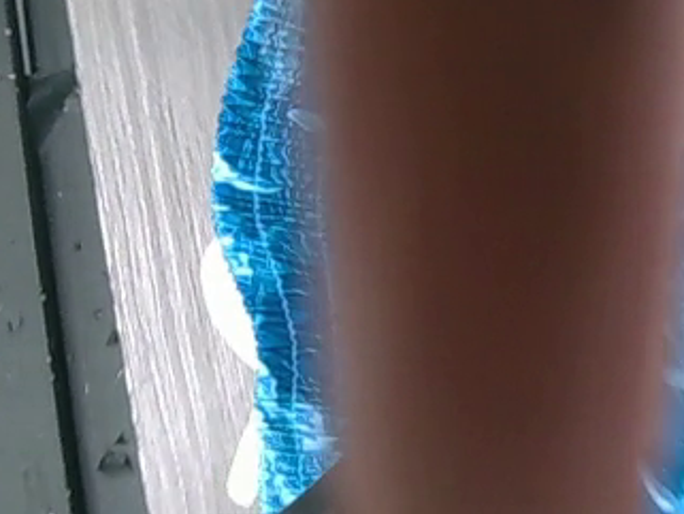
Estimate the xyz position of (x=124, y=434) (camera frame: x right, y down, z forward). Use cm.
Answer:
(-10.4, 8.6, 41.7)

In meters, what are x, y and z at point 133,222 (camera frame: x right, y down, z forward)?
(-0.099, -0.016, 0.420)

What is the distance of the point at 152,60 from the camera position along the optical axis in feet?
1.421

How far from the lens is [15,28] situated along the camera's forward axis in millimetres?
443

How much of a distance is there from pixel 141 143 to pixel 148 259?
5.7 cm

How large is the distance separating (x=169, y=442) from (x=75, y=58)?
19.3cm

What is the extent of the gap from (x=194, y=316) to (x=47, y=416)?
8.0cm

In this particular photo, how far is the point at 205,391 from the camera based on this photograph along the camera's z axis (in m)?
0.406

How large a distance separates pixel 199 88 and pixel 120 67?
0.039m

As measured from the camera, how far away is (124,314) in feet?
1.353

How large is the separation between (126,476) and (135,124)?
0.558 feet

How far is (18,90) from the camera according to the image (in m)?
0.433

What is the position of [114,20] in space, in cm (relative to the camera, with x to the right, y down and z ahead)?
(-11.1, -11.6, 43.6)

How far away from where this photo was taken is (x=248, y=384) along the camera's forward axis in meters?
0.407

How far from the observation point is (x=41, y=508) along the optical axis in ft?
1.303

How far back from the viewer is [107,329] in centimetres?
42.8

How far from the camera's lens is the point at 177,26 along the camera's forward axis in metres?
0.436
